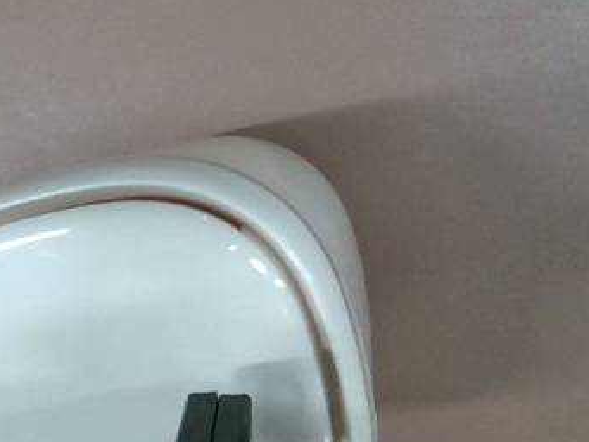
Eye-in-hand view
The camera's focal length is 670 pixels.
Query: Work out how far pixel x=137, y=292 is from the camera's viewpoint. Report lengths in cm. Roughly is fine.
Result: 16 centimeters.
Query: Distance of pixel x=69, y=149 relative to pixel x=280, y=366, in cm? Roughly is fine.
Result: That's roughly 18 centimeters.
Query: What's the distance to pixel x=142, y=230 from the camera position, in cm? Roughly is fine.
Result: 16 centimeters from the camera.
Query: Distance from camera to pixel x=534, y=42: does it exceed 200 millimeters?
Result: Yes
